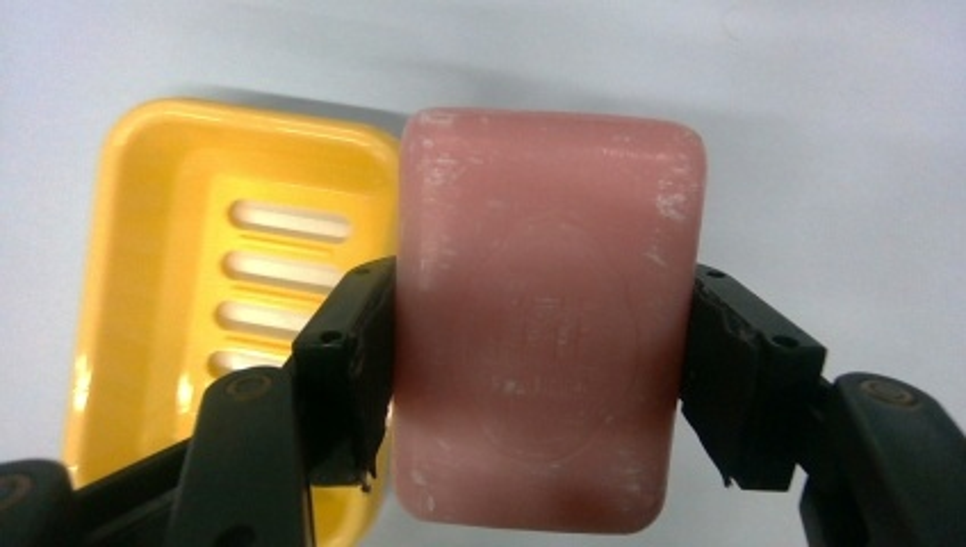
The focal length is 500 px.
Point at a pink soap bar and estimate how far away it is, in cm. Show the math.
Pixel: (552, 199)
Edges: (398, 313), (685, 328)
Size in pixels = √((685 − 398)² + (328 − 313)²) = 287 px
Real size ≈ 4.5 cm
Depth = focal length × real size ÷ size in pixels = 500 × 4.5 ÷ 287 = 7.8 cm
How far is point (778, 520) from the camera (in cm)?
17.8
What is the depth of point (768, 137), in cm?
17.2
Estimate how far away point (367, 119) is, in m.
0.174
